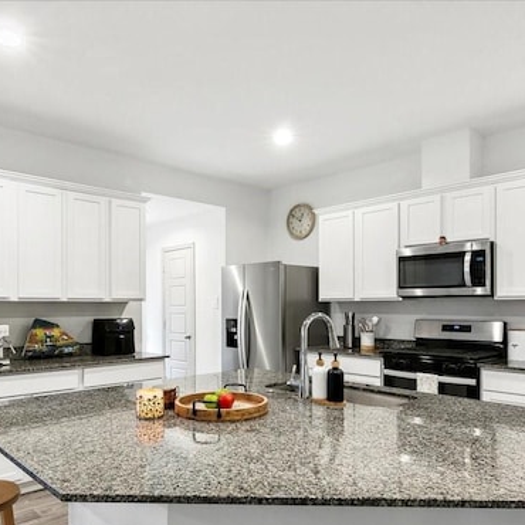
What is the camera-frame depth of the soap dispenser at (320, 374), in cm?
199.1
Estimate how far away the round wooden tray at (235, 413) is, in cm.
176.9
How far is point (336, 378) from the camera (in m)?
1.931
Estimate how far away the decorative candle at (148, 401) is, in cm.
176.3
